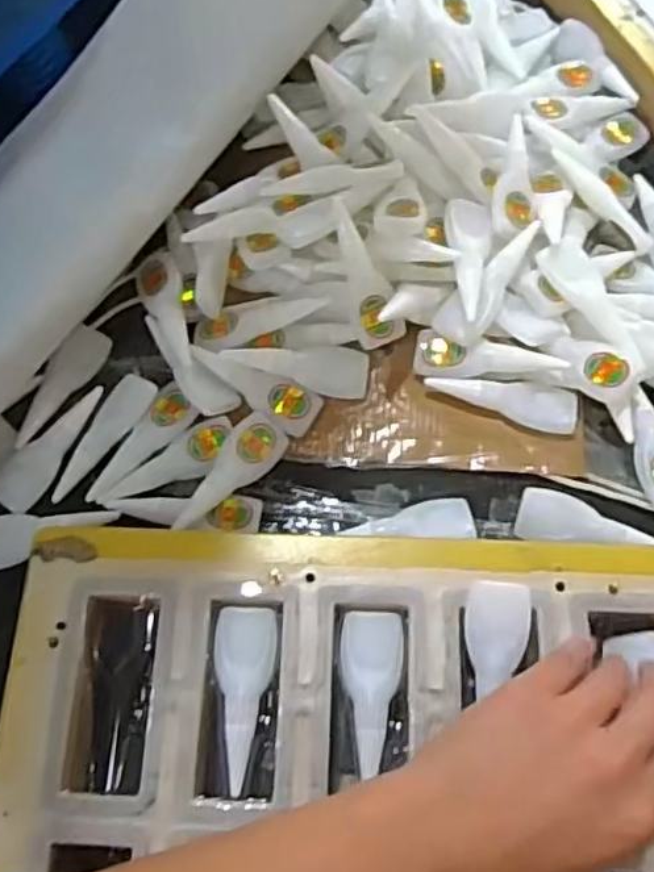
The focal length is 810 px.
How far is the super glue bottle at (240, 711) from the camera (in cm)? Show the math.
Edges: (239, 605), (239, 799)
Real size ≈ 9.5 cm
Size in pixels = 799 - 605 = 194 px
Depth = focal length × real size / size in pixels = 810 × 9.5 / 194 = 39.7 cm
